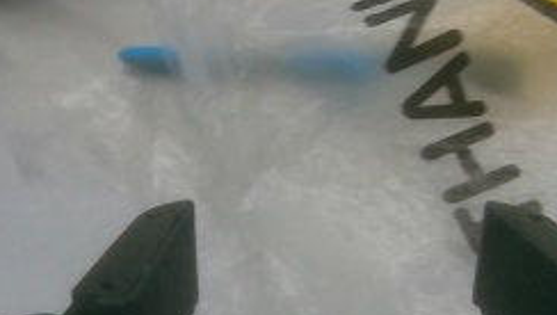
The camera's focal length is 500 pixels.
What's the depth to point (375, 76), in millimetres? About 220 mm
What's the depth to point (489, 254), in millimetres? About 92 mm
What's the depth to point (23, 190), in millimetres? About 209 mm
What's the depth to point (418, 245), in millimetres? About 167 mm
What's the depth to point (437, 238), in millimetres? About 168 mm
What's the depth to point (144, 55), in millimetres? About 242 mm
